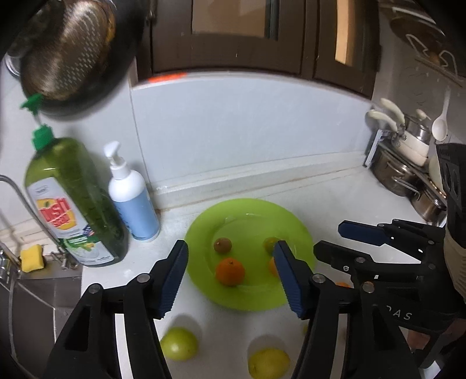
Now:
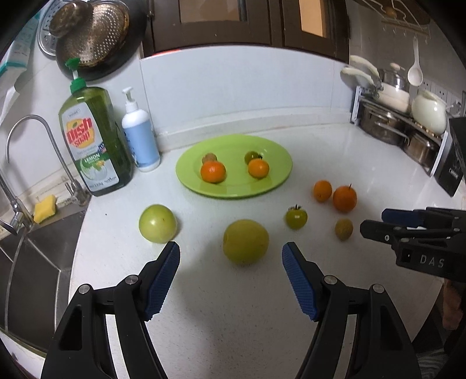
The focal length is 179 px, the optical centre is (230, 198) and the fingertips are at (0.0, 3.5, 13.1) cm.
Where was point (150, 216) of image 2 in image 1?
[171, 341]
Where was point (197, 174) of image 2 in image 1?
[207, 262]
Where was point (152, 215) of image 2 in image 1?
[173, 341]
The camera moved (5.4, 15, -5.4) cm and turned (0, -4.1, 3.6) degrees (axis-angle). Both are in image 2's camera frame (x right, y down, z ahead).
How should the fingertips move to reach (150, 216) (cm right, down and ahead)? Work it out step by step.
Match in image 1: (171, 341)
Lens distortion: too large to triangulate
Estimated depth: about 19.9 cm
Right of the camera: about -9.6 cm
Down from the camera: about 2.2 cm
From the fingertips = (right, down, depth) - fingertips = (-9.6, 2.2, 19.9) - (0.0, 3.5, 13.1) = (-9.6, -1.3, 6.8) cm
Between the fingers? no
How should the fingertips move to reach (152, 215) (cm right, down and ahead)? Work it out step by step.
Match in image 1: (173, 341)
Lens distortion: too large to triangulate
Estimated depth: about 20.0 cm
Right of the camera: about -9.4 cm
Down from the camera: about 2.0 cm
From the fingertips = (right, down, depth) - fingertips = (-9.4, 2.0, 20.0) - (0.0, 3.5, 13.1) = (-9.4, -1.5, 6.9) cm
Between the fingers? no
